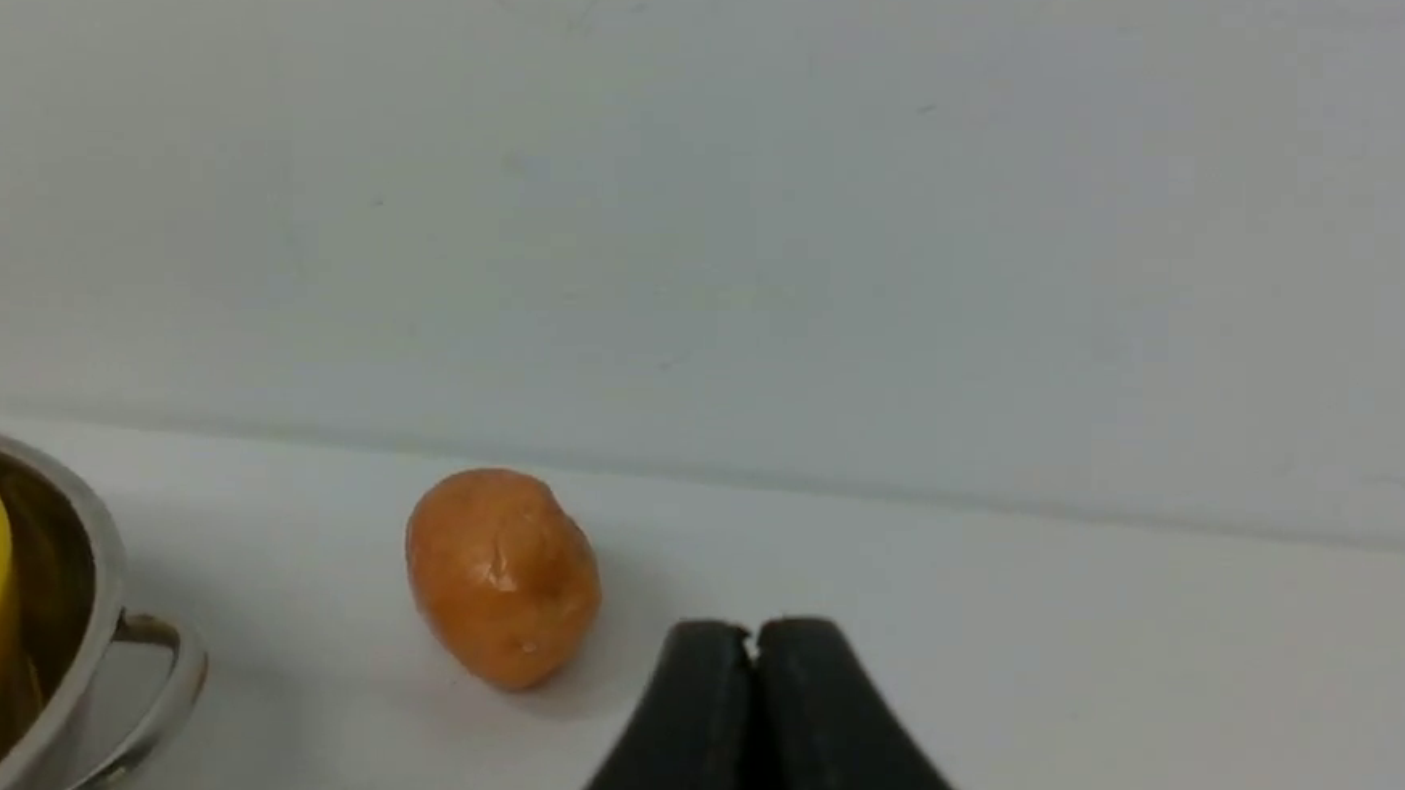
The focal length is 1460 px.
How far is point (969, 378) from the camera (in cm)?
58.2
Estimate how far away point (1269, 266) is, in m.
0.537
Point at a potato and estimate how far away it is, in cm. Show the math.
Pixel: (504, 575)
Edge pixels: (434, 486), (568, 661)
Span in the image = sqrt((568 - 434)^2 + (661 - 486)^2) = 220 px
Real span ≈ 7.7 cm
Distance = focal length * real span / span in the image = 1460 * 7.7 / 220 = 51.1 cm
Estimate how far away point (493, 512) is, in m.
0.481
